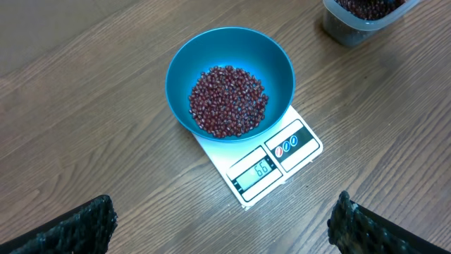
**Question:** up or down in the picture so the gripper points at the blue bowl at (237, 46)
**Answer:** Up.

**Question:** Which side of the fingers is the scale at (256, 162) on, and how far over? A rough figure will do. Don't use digits.
**Answer:** Right by two inches.

**Question:** how much further forward from fingertips to the scale
A rough figure will do. Don't use digits.
**Answer:** Eight inches.

**Question:** Compute the lateral displacement of the blue MODE button at (293, 140) from the center of the fingertips. A rough figure will do. Don't use digits.
**Answer:** Right by four inches.

**Question:** How much more forward travel do the fingers need to be level with the blue bowl? A rough figure will do. Don't use digits.
**Answer:** Twelve inches.

**Question:** What's the remaining forward stroke to the blue MODE button at (293, 140)? A rough figure will do. Don't use digits.
**Answer:** Nine inches.

**Question:** Should the TCP slide left or right to align with the blue bowl?
**Answer:** Right.

